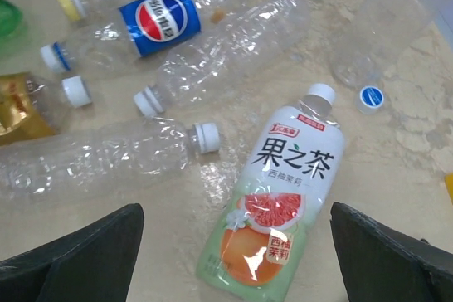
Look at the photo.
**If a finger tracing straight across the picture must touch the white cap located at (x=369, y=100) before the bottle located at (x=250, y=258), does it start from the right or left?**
right

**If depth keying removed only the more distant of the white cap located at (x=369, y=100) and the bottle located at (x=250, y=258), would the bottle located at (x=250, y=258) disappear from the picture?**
no

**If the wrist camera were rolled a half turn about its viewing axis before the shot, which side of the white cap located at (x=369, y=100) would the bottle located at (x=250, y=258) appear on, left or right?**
right

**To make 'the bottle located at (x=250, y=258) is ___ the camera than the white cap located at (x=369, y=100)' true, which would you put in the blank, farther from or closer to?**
closer to

